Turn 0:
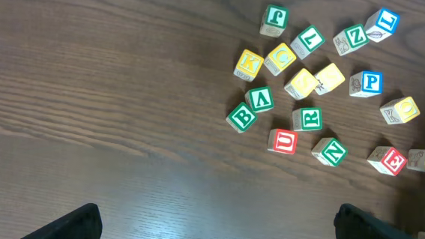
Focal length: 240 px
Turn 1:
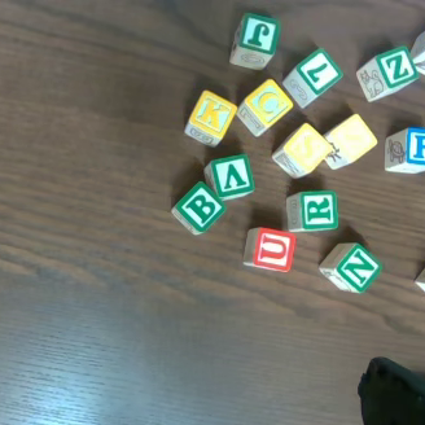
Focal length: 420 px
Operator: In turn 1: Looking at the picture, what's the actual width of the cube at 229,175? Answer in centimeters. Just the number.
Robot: 3
